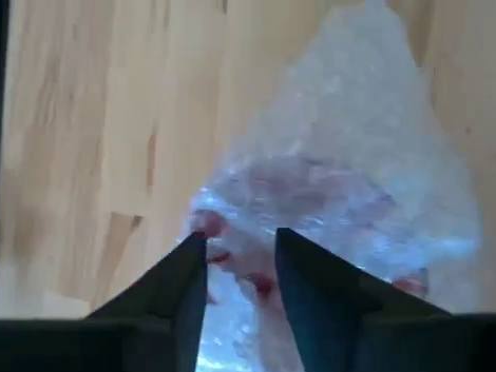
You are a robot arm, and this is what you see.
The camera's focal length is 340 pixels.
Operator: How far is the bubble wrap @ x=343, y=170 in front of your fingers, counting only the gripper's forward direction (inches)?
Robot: Close to 4.7in.
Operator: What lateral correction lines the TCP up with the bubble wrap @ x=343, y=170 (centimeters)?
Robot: 7.6cm to the right to line up with the bubble wrap @ x=343, y=170.
